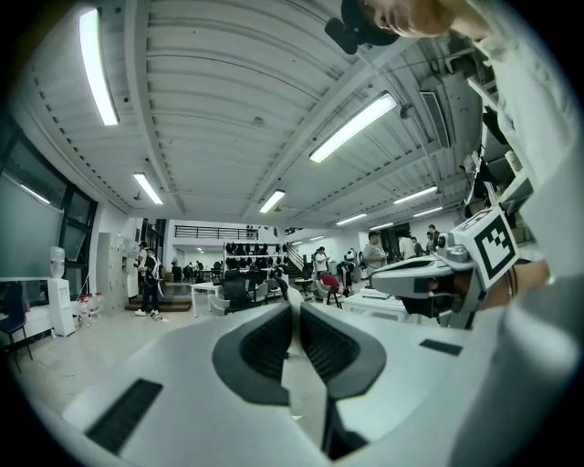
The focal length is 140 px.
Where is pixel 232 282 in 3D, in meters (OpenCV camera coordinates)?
(-1.228, 0.973, 2.607)

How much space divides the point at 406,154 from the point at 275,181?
265.0cm

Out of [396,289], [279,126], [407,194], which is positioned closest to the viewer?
[396,289]

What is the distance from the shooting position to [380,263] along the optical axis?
2.344 meters

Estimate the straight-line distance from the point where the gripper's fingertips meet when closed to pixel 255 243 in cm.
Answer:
430.7

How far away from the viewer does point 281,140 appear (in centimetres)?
174.7

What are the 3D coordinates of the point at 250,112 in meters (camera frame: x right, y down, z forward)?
(-0.487, -1.427, 1.257)

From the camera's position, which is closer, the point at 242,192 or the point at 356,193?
the point at 242,192

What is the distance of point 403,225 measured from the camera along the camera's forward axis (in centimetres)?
488.1

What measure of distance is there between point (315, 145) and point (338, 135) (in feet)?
2.090

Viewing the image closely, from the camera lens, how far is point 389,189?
126.84 inches

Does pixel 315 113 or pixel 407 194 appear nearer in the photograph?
pixel 315 113

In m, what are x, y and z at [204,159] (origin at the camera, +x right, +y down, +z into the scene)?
(-1.427, -1.239, 1.864)

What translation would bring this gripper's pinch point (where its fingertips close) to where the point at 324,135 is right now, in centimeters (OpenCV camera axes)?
(44.2, -145.5, 155.8)

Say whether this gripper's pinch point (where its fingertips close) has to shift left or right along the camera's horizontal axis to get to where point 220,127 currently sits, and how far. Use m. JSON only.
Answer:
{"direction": "left", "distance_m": 0.922}

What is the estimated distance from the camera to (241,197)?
128.25 inches

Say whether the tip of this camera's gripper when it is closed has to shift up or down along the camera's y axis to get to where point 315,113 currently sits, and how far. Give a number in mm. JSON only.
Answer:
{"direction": "up", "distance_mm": 1418}

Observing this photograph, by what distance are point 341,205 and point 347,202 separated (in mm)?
282

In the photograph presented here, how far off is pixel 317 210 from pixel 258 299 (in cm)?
298.5

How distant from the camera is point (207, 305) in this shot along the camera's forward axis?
11.109 ft

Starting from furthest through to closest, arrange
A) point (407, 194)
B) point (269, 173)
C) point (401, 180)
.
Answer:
point (407, 194) → point (401, 180) → point (269, 173)

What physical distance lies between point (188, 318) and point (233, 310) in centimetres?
188.2

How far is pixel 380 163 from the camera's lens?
2252 millimetres

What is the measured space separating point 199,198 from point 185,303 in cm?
288.5

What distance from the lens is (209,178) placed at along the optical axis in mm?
2389

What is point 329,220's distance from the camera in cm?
508.1
